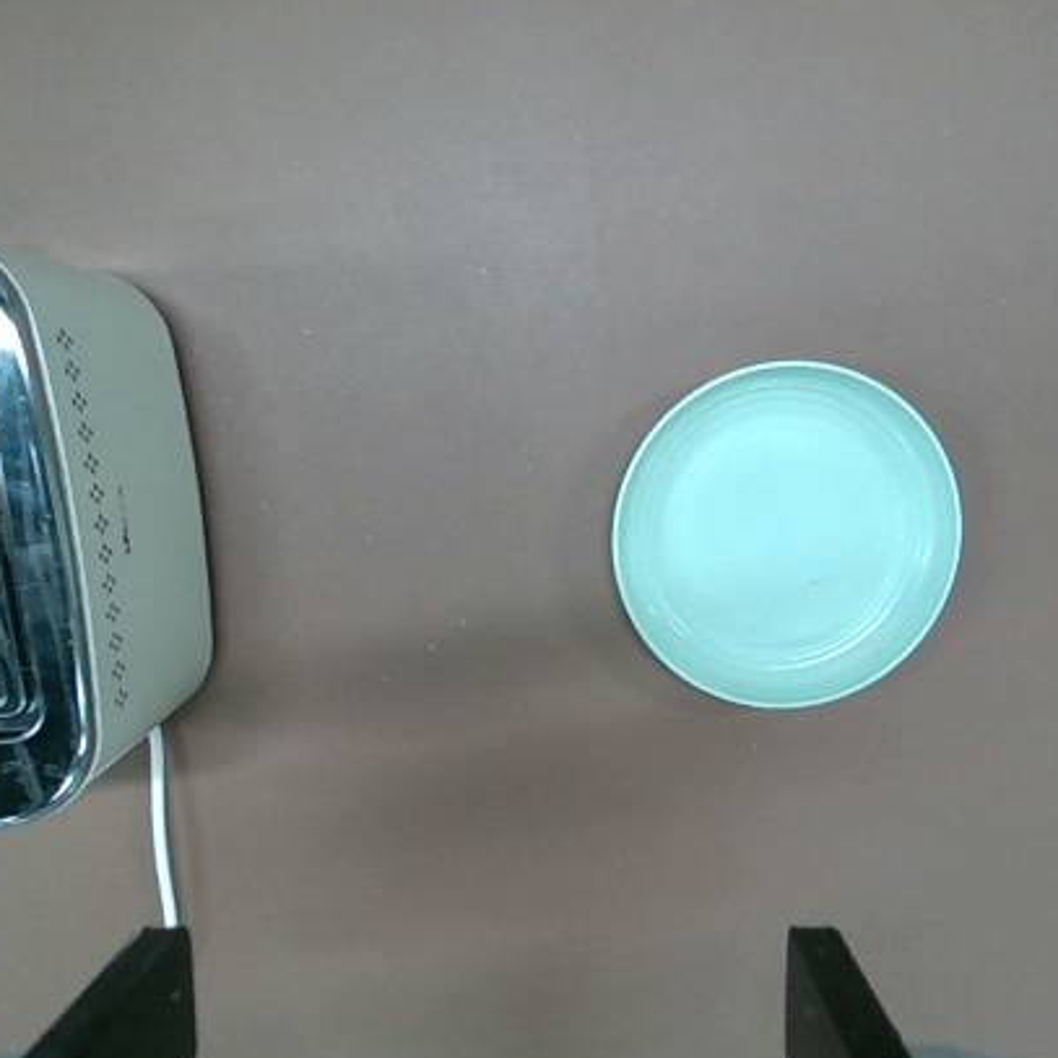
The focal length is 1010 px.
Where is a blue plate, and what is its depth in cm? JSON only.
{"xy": [788, 523], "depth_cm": 58.8}
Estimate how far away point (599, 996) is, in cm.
64.2
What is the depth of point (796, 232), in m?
0.564
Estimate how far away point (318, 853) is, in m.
0.622
